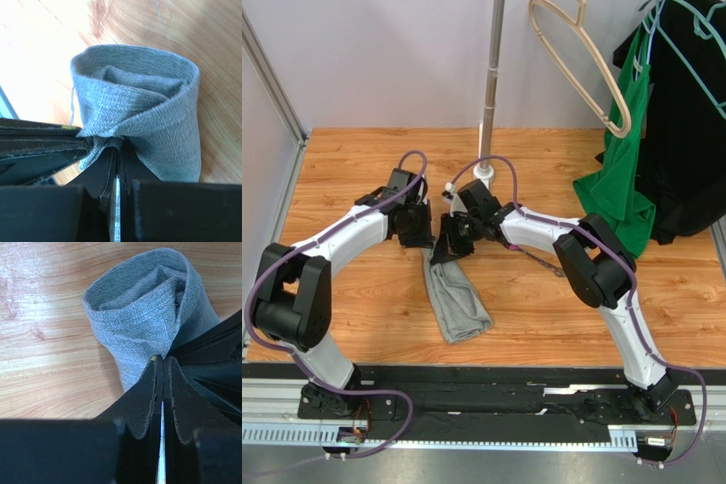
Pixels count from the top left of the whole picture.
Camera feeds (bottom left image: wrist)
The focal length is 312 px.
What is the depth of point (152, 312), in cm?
14.8
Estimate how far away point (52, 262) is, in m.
0.172
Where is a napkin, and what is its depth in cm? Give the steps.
Location: (153, 308)
Endpoints: (101, 343), (197, 272)
Size in the image = √((197 − 101)² + (343 − 272)²) = 119 px
Actual size ≈ 6.1 cm
Distance from the camera = focal length × actual size / size in the image = 312 × 6.1 / 119 = 16.0 cm
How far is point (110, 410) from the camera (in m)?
0.085
